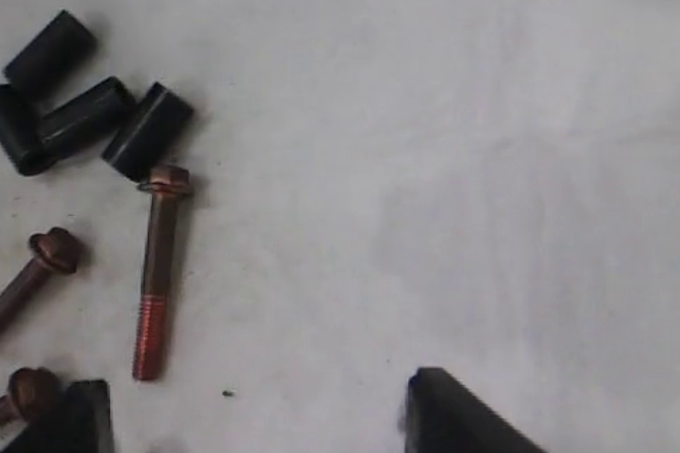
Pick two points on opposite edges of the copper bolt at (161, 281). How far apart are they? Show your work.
Real size ≈ 7.5 cm
Edges: (158, 377), (166, 165)
Apparent size = sqrt((166 - 158)^2 + (377 - 165)^2) = 212 px
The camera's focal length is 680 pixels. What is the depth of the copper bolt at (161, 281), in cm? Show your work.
Depth = focal length * real size / apparent size = 680 * 7.5 / 212 = 24.1 cm
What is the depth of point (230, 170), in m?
0.25
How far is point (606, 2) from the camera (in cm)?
21.5
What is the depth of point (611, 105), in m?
0.21
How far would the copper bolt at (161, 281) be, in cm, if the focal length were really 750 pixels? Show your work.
Depth = focal length * real size / apparent size = 750 * 7.5 / 212 = 26.5 cm
